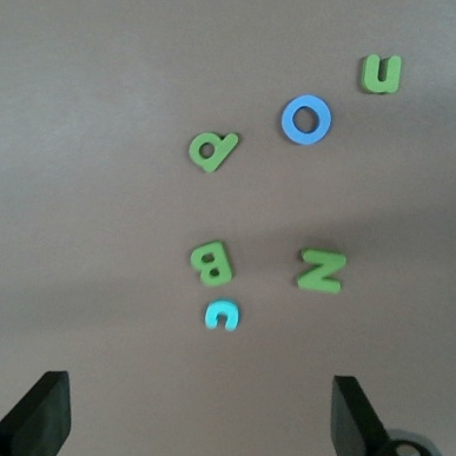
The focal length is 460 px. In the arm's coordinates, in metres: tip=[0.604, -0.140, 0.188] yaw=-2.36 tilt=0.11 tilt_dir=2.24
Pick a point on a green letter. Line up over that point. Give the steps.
Green letter: pixel (314, 279)
Spot straight below the gripper: (218, 264)
Gap right in the picture ~ 0.069 m
Gap up in the picture ~ -0.012 m
Picture right, in the arm's axes = (cos(yaw), sin(yaw)) = (cos(-2.36), sin(-2.36)) = (-0.710, -0.704)
Picture up, in the arm's axes = (-sin(yaw), cos(yaw)) = (0.704, -0.710)
Move = gap right * picture right + gap up * picture up = 0.069 * (-0.710, -0.704) + (-0.012) * (0.704, -0.710) = (-0.057, -0.040) m
New position = tip + move = (0.604, -0.140) + (-0.057, -0.040) = (0.547, -0.180) m
Length of the move = sqrt((-0.057)**2 + (-0.040)**2) = 0.070 m
Lined up before moving (within 0.02 m)? 0.070 >= 0.02, so no
